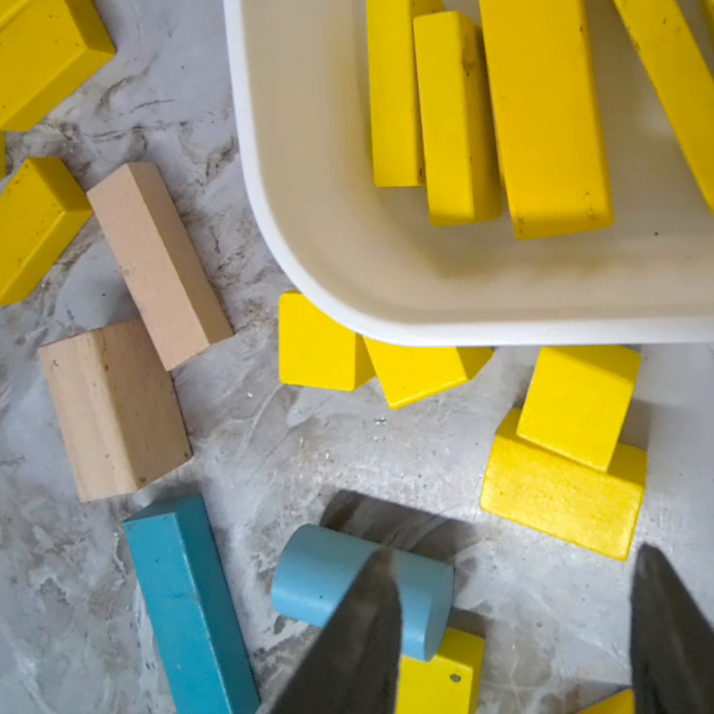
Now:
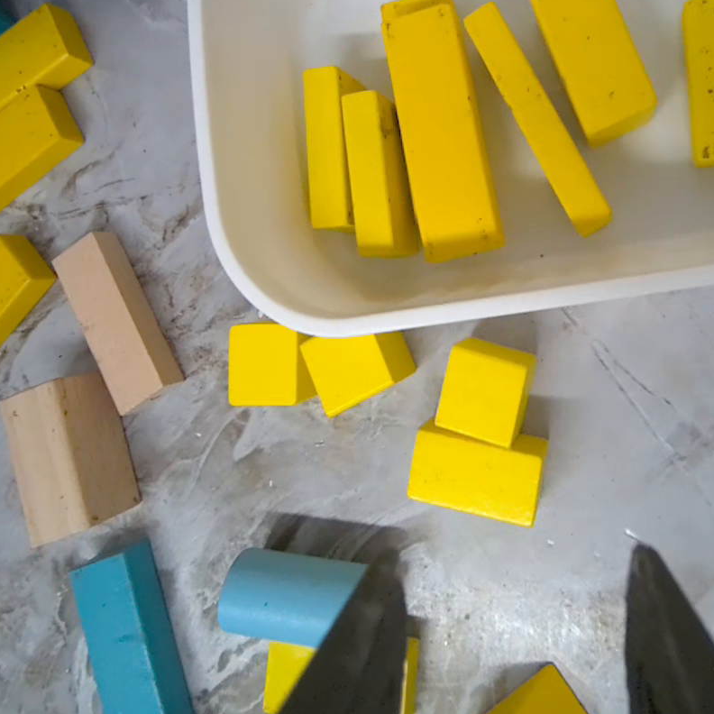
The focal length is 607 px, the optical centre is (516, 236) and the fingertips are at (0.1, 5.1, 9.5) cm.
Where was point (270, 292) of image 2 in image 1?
[317, 274]
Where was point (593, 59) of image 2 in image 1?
out of view
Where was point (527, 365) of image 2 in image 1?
[630, 376]
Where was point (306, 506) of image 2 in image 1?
[365, 484]
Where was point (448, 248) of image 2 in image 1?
[543, 225]
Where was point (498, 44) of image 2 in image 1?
out of view
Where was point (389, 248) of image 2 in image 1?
[468, 217]
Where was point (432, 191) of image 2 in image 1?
[525, 154]
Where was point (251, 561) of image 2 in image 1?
[303, 541]
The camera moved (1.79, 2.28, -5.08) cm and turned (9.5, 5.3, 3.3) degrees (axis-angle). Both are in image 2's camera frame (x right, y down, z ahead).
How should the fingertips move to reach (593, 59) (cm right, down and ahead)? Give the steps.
In image 1: out of view, so can't triangulate
Depth by eye ≈ 22.3 cm
Right of the camera ≈ 2.8 cm
Down from the camera ≈ -6.1 cm
From the fingertips = (right, down, depth) - fingertips = (2.8, -6.1, 22.3) - (0.1, 5.1, 9.5) = (2.7, -11.2, 12.8) cm
Between the fingers? no
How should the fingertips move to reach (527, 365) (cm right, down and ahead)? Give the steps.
In image 1: (630, 376)
Lens distortion: small
Without the rotation = (630, 376) rotated by (-9.5, -5.3, -3.3) degrees = (588, 479)
Shift in y = 479 - 365 = 114 px
Pixels from centre = 479 - 236 = 243 px
Depth = (focal length · move down - pixels from centre · move ahead) / shift = (607 · 2.28 - 243 · (-5.08)) / 114 = (1383.96 - (-1234.44)) / 114 = 2618.4 / 114 = 23.0 cm
Right of the camera ≈ 0.4 cm
Down from the camera ≈ 4.5 cm
From the fingertips = (right, down, depth) - fingertips = (0.4, 4.5, 23.0) - (0.1, 5.1, 9.5) = (0.3, -0.6, 13.5) cm
Between the fingers? no
